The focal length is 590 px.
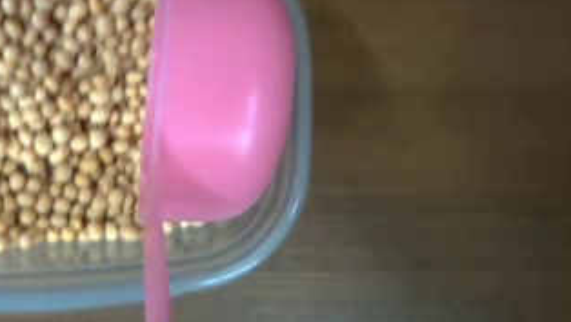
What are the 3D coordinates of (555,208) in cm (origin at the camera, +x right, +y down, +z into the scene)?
(13.6, 2.4, 33.3)

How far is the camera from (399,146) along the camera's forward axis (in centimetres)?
29.6

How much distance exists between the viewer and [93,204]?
21.1 cm

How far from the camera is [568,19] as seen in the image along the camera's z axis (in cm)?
32.6

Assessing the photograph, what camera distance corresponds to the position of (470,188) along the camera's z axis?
1.026 feet

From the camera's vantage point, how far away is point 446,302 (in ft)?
1.028

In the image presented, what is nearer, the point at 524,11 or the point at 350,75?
the point at 350,75

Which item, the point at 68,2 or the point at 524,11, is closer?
the point at 68,2

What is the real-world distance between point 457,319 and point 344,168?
0.331 ft

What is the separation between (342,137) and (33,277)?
0.158m

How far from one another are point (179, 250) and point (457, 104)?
0.170m

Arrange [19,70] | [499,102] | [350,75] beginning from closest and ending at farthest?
[19,70] → [350,75] → [499,102]

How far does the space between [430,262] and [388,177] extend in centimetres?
5.0

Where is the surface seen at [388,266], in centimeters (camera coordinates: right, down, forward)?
(4.8, 5.1, 29.9)

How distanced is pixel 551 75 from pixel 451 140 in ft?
0.214

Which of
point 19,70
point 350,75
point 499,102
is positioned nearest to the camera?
point 19,70

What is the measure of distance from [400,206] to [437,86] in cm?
6.0

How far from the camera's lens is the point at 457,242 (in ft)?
1.025

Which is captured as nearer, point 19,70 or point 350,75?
point 19,70

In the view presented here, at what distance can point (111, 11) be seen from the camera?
0.206m

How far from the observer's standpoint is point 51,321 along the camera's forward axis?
23.9 centimetres

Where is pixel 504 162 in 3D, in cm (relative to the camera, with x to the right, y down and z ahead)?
(10.7, 0.1, 31.9)

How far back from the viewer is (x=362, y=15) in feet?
0.927
